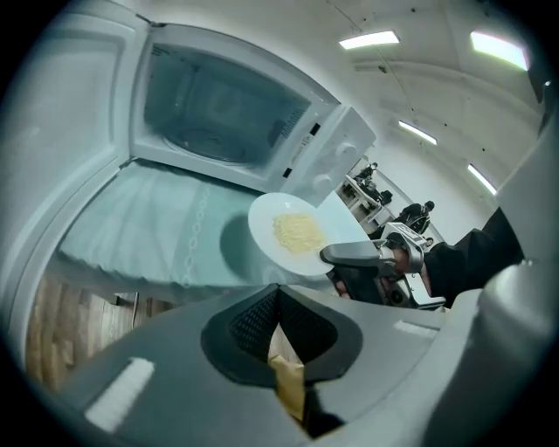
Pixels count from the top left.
Relative to the camera, the microwave near x=227, y=113 sits at a depth of 31.2 cm.
Along the camera's viewing axis, the surface at x=204, y=297 is 12.0 cm out.
From where the picture was taken, the surface at x=188, y=255 is about 14.0 cm away.
Going straight from the microwave near x=227, y=113 to the surface at x=293, y=147 covers 26.5 cm.
In this photo, of the surface at x=250, y=269 and the yellow food near x=298, y=231, the more distant one is the yellow food near x=298, y=231.
The distance between the lens and the surface at x=293, y=147 is 23.4 cm.
In this image, the depth of the surface at x=314, y=328 is roughly 6.1 cm.
The actual distance between the yellow food near x=298, y=231 and the surface at x=250, y=269 is close to 9.2 cm.
